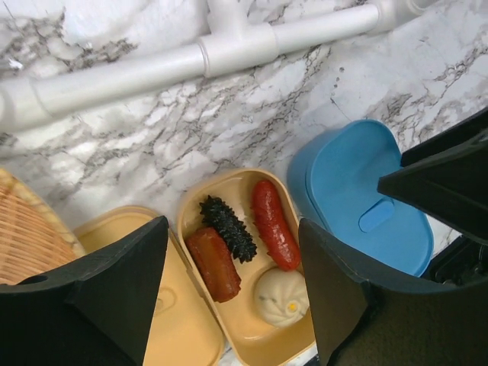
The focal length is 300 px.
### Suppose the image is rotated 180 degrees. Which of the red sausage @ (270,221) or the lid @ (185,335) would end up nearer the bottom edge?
the red sausage

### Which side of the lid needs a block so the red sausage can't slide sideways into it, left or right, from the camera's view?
right

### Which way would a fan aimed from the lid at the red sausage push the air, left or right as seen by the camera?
right

